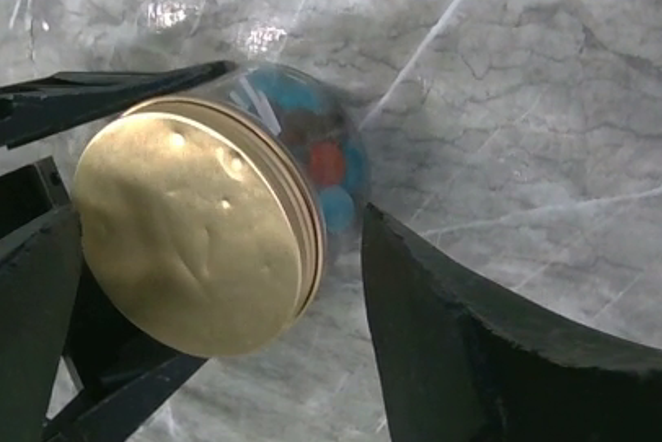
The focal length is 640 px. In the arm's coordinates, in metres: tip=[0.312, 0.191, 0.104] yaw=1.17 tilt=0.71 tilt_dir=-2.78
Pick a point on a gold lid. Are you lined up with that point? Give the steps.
Gold lid: at (201, 222)
Spot straight below the gripper: (284, 169)
Offset right in the image ≈ -0.022 m
Offset up in the image ≈ -0.019 m
Image right, in the arm's axes = (cos(yaw), sin(yaw)) = (cos(1.17), sin(1.17)) = (0.390, 0.921)
Image up, in the arm's axes = (-sin(yaw), cos(yaw)) = (-0.921, 0.390)
Move = offset right × image right + offset up × image up = -0.022 × (0.390, 0.921) + (-0.019) × (-0.921, 0.390) = (0.009, -0.028) m
Goal = tip + move = (0.312, 0.191) + (0.009, -0.028) = (0.321, 0.163) m
Length of the move = √(0.009² + (-0.028)²) = 0.029 m
Lined up (within 0.02 m)? 0.029 ≥ 0.02, so no
